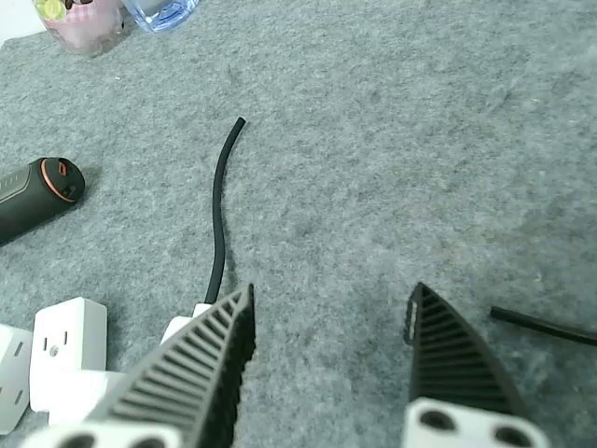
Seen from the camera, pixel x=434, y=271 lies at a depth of 180 millimetres.
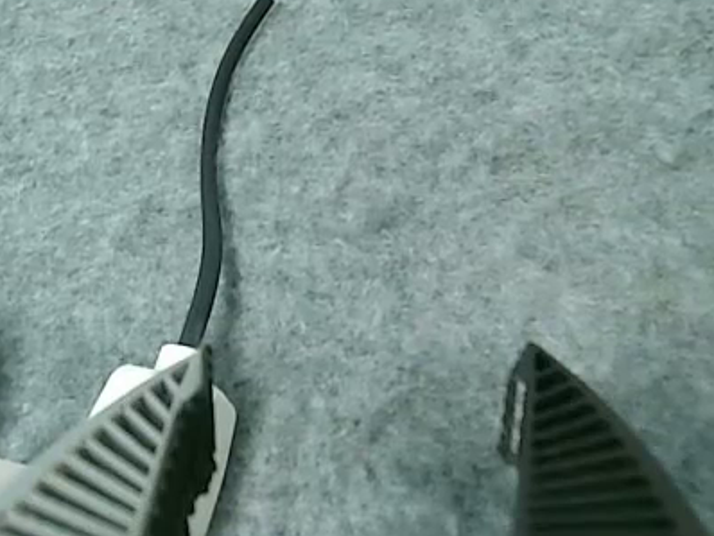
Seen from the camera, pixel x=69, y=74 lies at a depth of 275 millimetres.
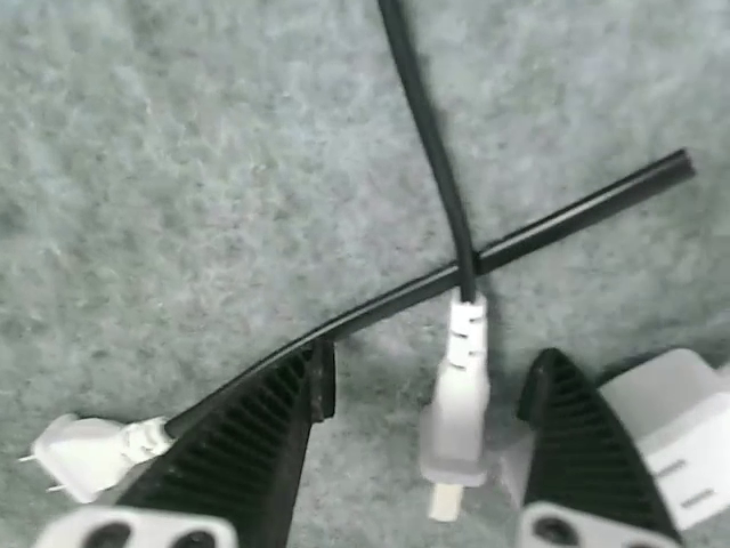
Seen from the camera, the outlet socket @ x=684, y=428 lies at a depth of 98 millimetres.
